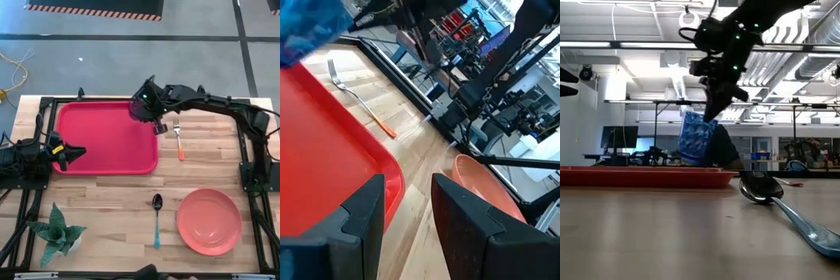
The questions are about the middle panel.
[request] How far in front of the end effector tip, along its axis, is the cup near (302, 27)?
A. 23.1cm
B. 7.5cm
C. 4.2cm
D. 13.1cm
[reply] A
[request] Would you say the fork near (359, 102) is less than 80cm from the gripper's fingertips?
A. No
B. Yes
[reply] B
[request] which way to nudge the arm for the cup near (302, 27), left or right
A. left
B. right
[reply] A
